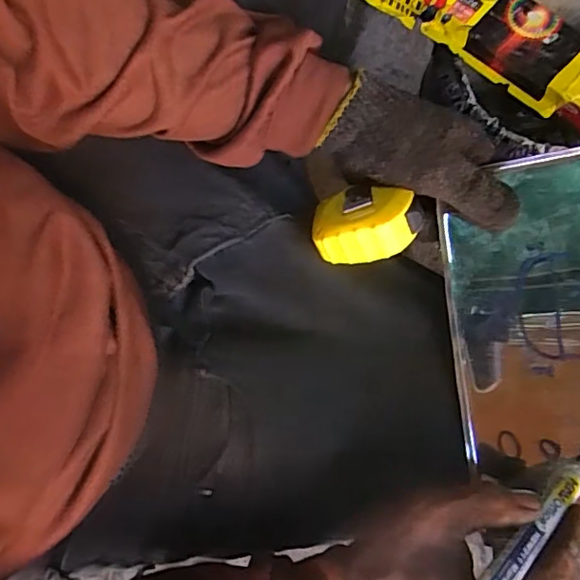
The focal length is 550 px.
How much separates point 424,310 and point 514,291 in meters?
0.061

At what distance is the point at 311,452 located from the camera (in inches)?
13.82

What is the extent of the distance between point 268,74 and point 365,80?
60 millimetres

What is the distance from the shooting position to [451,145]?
333mm

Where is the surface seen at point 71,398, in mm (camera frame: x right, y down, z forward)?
(-107, 53, 291)

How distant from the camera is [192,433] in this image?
364 millimetres

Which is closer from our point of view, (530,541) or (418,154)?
(530,541)

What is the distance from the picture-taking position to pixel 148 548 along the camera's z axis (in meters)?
0.382

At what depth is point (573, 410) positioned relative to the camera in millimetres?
332

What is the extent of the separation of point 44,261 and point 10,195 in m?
0.039

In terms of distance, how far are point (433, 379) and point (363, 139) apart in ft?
0.527

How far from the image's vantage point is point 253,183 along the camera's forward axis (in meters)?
0.384

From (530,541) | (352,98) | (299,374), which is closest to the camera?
(530,541)

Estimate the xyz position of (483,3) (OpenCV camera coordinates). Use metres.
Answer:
(0.152, -0.225, 0.409)

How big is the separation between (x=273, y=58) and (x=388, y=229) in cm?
12.1

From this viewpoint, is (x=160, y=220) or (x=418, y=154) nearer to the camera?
(x=418, y=154)

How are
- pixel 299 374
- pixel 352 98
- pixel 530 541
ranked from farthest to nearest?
pixel 299 374 > pixel 352 98 > pixel 530 541

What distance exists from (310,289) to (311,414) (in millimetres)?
80

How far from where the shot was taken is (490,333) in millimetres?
353

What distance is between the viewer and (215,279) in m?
0.387

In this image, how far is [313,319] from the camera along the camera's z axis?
371 mm

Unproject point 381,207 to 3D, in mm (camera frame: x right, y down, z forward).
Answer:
(57, -51, 339)

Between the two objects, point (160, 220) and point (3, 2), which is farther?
point (160, 220)
